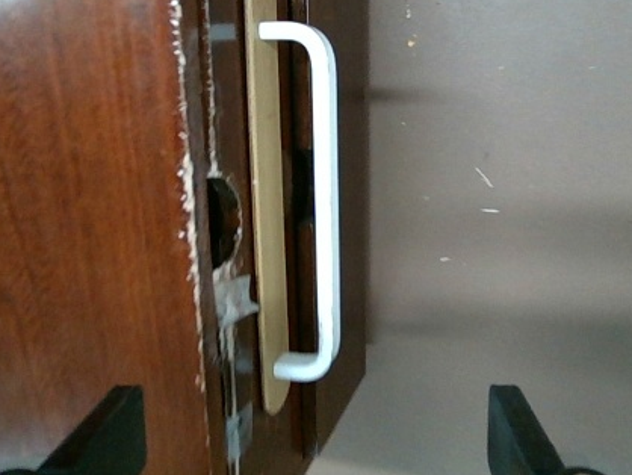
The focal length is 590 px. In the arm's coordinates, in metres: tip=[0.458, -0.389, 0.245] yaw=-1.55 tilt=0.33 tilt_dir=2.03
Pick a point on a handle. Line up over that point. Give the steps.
Handle: pixel (319, 201)
Spot straight below the gripper: (449, 188)
Error right in the picture ≈ -0.034 m
Error up in the picture ≈ 0.030 m (measured parallel to the ground, though from here the point appears below the landing spot)
Picture right, in the arm's axes = (cos(yaw), sin(yaw)) = (cos(-1.55), sin(-1.55)) = (0.021, -1.000)
Picture up, in the arm's axes = (-sin(yaw), cos(yaw)) = (1.000, 0.021)
Move = error right · picture right + error up · picture up = -0.034 · (0.021, -1.000) + 0.030 · (1.000, 0.021) = (0.029, 0.035) m
Target = tip + move = (0.458, -0.389) + (0.029, 0.035) = (0.487, -0.354) m
Distance to move = √(0.029² + 0.035²) = 0.045 m
Lined up before the move (within 0.02 m)? 0.045 ≥ 0.02, so no
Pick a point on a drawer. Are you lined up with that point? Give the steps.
Drawer: pixel (319, 112)
Spot straight below the gripper: (449, 188)
Error right in the picture ≈ -0.034 m
Error up in the picture ≈ 0.069 m
Picture right, in the arm's axes = (cos(yaw), sin(yaw)) = (cos(-1.55), sin(-1.55)) = (0.021, -1.000)
Picture up, in the arm's axes = (-sin(yaw), cos(yaw)) = (1.000, 0.021)
Move = error right · picture right + error up · picture up = -0.034 · (0.021, -1.000) + 0.069 · (1.000, 0.021) = (0.068, 0.035) m
Target = tip + move = (0.458, -0.389) + (0.068, 0.035) = (0.526, -0.354) m
Distance to move = √(0.068² + 0.035²) = 0.076 m
Lined up (within 0.02 m)? 0.076 ≥ 0.02, so no
